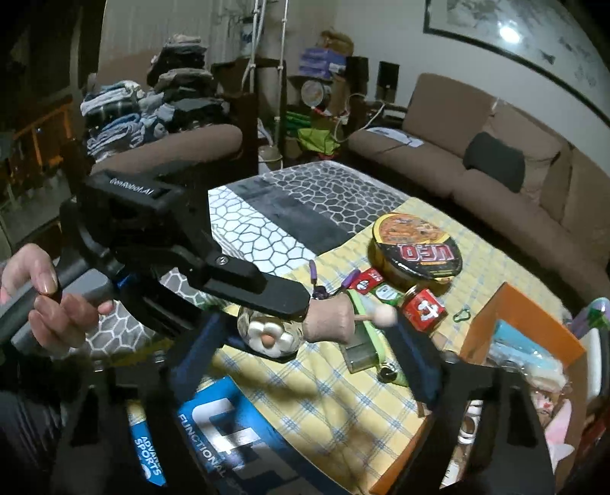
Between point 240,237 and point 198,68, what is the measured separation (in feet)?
3.57

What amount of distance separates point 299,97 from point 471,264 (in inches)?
72.32

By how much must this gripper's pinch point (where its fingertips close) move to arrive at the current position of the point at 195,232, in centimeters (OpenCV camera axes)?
(-4.5, -4.2, -3.9)

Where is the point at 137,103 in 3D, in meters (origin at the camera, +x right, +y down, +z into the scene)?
(-0.718, -0.615, 0.687)

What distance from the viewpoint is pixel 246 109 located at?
92.5cm

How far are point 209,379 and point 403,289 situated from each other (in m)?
0.29

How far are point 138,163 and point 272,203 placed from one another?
2.112 ft

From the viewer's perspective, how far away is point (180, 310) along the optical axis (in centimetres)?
13.5

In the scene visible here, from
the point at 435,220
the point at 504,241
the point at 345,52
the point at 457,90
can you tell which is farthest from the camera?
the point at 345,52

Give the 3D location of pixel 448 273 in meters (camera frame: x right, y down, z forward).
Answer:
(0.212, 0.040, 0.297)

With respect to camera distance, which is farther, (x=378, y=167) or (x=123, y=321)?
(x=378, y=167)

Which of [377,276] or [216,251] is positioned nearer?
[216,251]

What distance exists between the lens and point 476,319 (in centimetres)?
27.2

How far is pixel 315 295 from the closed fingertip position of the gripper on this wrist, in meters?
0.18

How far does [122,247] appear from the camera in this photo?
0.11m

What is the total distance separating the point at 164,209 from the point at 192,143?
0.96m

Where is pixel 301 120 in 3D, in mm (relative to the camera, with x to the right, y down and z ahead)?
(-15, -913, 1552)

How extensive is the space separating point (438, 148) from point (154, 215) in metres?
1.50

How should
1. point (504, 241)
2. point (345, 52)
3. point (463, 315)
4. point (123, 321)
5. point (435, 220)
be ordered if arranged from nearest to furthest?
1. point (123, 321)
2. point (463, 315)
3. point (435, 220)
4. point (504, 241)
5. point (345, 52)

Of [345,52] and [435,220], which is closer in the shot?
[435,220]

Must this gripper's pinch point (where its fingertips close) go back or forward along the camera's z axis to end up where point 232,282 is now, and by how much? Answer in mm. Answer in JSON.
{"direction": "back", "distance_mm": 36}

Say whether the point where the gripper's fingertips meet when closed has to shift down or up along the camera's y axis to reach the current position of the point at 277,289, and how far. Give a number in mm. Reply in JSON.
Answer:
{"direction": "up", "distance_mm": 19}

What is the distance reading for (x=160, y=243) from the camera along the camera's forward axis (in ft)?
0.31

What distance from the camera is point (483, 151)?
93.5 cm

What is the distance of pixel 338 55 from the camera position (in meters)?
1.41

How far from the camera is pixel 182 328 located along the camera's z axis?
0.432 feet

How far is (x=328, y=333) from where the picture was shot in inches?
4.40
